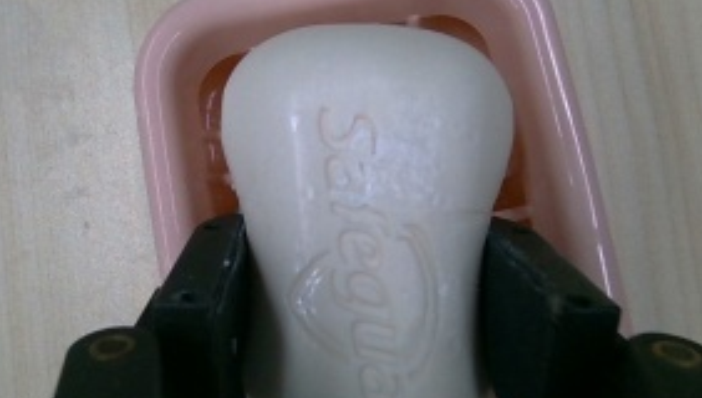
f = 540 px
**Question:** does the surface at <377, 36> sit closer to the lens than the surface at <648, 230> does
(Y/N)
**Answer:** Y

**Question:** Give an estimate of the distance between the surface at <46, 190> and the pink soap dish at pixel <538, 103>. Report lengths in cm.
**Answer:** 11.9

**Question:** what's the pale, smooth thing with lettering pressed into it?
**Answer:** it's a bar of soap.

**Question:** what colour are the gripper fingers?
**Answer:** black

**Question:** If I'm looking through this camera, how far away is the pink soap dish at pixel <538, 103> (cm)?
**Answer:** 10.6

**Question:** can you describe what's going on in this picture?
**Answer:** a white bar of safeguard soap is between two black gripper fingers, over a pink soap dish. the dish has an orange-brown inside and sits on a light wood-look surface.

